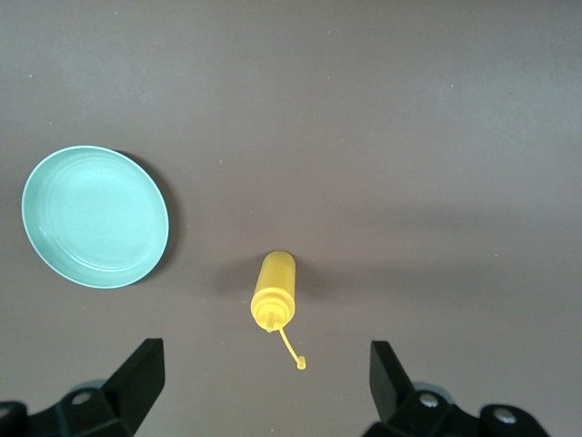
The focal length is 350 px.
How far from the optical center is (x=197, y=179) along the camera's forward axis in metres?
0.48

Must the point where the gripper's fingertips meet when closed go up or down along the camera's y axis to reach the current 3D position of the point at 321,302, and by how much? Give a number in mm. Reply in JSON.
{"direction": "down", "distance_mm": 63}

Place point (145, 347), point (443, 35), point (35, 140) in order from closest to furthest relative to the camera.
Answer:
point (145, 347)
point (443, 35)
point (35, 140)

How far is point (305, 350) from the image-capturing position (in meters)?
0.54

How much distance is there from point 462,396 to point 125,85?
0.68 meters

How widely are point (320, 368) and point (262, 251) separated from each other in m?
0.21

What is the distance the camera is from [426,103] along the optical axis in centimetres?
45.5

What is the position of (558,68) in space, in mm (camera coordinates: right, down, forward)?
(338, -192, 444)

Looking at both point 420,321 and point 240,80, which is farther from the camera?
point 420,321

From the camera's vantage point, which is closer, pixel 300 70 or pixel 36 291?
pixel 300 70

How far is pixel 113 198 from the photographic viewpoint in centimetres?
48.5

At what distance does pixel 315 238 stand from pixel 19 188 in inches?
16.59

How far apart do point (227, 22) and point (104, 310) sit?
1.467 feet

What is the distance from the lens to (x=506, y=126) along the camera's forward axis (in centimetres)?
46.1

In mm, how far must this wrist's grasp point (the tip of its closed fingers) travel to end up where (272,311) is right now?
205

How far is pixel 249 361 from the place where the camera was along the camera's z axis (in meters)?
0.55

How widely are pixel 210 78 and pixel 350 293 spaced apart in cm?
35.3

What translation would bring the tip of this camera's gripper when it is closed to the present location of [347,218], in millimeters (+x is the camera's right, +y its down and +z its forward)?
(87, -62, 328)

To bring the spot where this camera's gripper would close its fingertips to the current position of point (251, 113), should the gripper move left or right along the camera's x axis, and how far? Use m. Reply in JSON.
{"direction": "left", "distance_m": 0.044}

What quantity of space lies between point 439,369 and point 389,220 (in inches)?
10.10

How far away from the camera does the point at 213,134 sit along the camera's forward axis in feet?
1.54

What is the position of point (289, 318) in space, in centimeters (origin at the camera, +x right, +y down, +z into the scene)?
(-0.4, 10.2, 36.8)

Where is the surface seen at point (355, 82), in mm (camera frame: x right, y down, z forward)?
(80, -177, 451)

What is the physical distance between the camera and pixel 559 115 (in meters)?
0.46

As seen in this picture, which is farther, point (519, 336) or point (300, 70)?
point (519, 336)

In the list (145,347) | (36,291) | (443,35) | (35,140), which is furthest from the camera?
(36,291)

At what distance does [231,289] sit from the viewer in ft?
1.71
